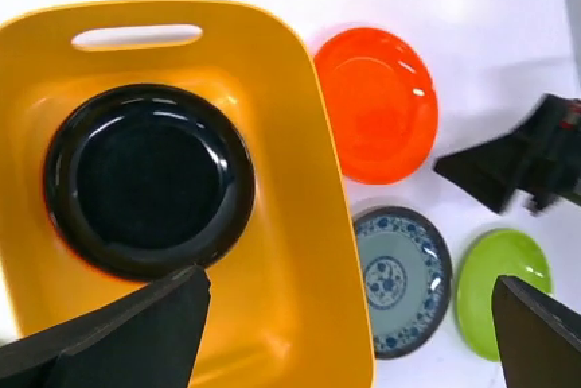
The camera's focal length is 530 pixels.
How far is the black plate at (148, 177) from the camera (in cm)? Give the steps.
Actual size ~ 14.7 cm
Opposite edges: (49, 205), (248, 154)
Size in the image = sqrt((248 - 49)**2 + (205 - 154)**2) = 205 px
Depth = focal length * actual size / size in the image = 530 * 14.7 / 205 = 38.0 cm
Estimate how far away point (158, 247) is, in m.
0.398
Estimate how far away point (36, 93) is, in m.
0.368
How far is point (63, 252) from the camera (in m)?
0.387
